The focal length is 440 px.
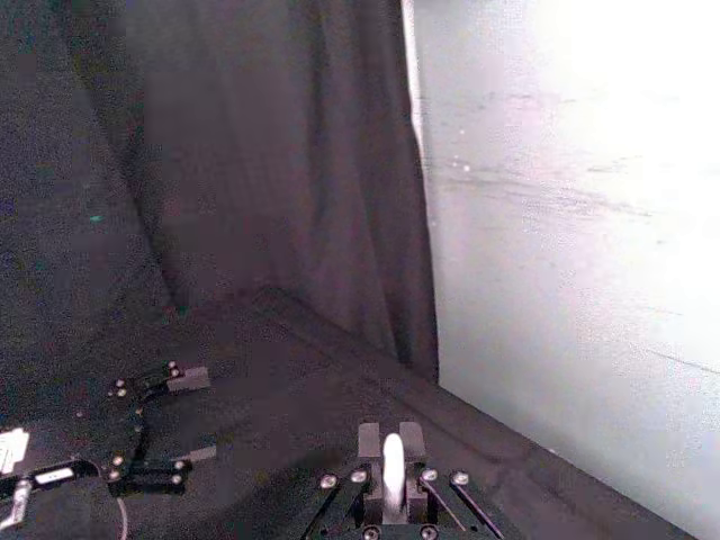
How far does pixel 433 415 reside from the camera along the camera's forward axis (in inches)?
18.72

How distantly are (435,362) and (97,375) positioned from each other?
0.654m

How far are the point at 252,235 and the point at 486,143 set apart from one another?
0.440m

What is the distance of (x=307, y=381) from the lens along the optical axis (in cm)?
56.0

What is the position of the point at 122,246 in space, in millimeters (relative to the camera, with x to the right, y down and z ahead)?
(-385, -39, 714)

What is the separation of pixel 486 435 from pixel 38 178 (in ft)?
2.237

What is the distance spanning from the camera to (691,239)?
0.526 metres

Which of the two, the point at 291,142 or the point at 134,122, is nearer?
the point at 134,122

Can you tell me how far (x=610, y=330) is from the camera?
2.121 ft

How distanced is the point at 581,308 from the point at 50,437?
670 millimetres

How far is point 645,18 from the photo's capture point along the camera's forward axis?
490mm

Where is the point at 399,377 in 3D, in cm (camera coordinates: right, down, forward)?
(5.0, 13.1, 54.5)

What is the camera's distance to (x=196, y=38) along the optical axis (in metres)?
0.667

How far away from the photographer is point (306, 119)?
76.8 cm

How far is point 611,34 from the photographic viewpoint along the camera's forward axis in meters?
0.519

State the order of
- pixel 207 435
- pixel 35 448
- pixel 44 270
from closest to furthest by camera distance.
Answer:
1. pixel 35 448
2. pixel 207 435
3. pixel 44 270

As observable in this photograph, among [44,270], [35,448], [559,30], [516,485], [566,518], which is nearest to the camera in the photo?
[35,448]

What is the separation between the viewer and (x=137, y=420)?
346mm

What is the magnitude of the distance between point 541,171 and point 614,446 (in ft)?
1.496

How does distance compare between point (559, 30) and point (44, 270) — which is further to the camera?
point (44, 270)

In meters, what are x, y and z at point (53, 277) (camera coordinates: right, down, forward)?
(-0.472, 0.010, 0.677)

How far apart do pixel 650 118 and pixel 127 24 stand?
0.703m
